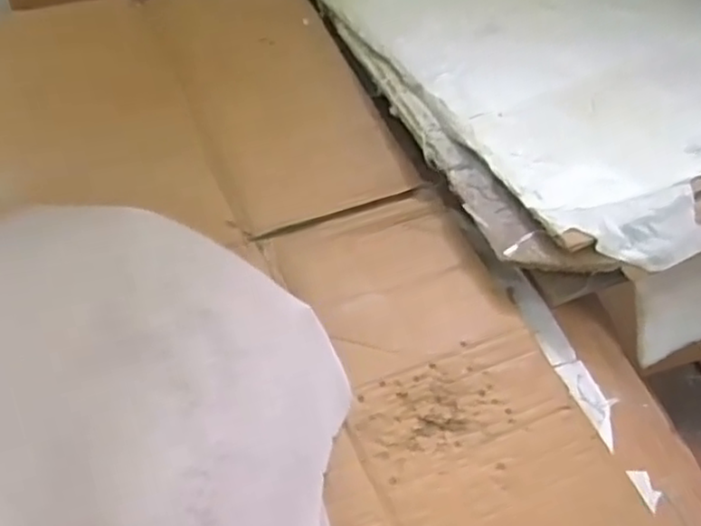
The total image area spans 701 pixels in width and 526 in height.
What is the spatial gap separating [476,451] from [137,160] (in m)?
0.545

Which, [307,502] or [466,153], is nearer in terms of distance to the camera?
[307,502]

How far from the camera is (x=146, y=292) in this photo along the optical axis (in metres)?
0.738

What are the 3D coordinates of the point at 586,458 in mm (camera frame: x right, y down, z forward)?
(233, 192, 665)

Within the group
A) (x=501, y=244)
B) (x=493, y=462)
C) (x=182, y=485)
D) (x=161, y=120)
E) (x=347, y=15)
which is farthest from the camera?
(x=347, y=15)

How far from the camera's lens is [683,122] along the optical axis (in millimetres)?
858

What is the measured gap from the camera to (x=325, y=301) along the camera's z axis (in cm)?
82.0

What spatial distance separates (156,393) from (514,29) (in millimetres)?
729

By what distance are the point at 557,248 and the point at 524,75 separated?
30.9cm

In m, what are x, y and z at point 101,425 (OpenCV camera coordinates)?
(-0.214, 0.143, 0.633)

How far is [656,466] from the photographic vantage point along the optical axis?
0.693 meters

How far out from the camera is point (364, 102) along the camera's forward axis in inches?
39.17

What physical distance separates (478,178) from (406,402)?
292 mm

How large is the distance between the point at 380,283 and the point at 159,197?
286 millimetres

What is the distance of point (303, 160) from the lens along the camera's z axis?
933 mm

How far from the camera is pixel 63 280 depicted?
745 millimetres

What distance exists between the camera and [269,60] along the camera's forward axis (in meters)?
1.020

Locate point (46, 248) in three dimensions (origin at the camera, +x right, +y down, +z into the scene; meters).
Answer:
(-0.309, -0.010, 0.778)

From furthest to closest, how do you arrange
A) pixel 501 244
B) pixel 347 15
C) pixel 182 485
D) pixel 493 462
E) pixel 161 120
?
pixel 347 15
pixel 161 120
pixel 501 244
pixel 493 462
pixel 182 485

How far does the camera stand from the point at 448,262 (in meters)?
0.838

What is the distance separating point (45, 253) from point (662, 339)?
700mm

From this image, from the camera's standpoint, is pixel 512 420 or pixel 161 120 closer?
pixel 512 420

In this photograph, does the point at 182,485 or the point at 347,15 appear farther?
the point at 347,15
